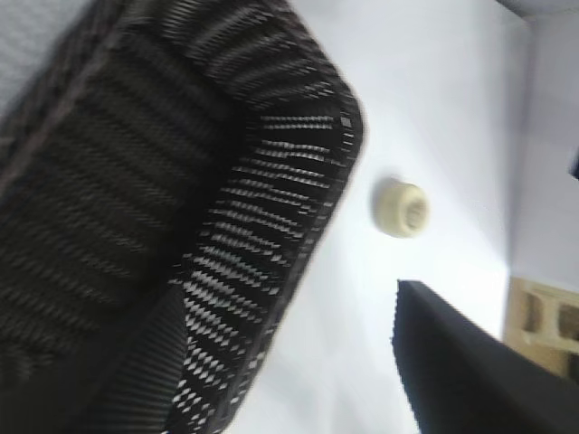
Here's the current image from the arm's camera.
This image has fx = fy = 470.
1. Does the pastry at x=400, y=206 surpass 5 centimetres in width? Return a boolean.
True
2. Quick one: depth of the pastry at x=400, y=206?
52.3 centimetres.
